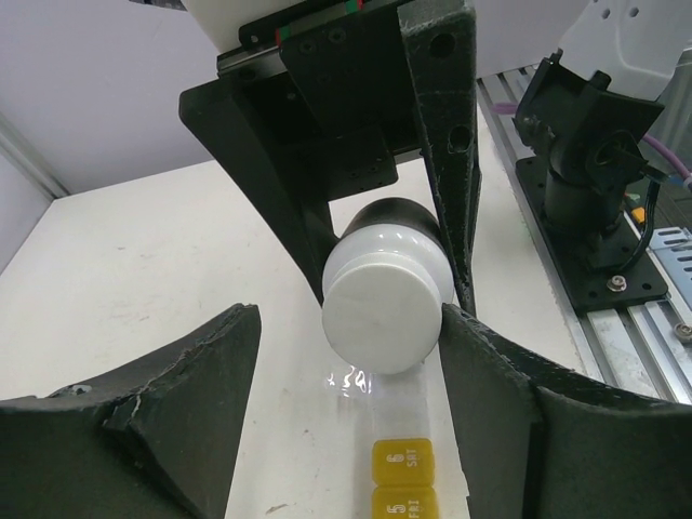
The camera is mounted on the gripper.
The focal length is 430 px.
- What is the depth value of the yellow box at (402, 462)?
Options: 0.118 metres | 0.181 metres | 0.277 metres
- 0.277 metres
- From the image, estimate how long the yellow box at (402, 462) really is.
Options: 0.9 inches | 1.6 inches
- 1.6 inches
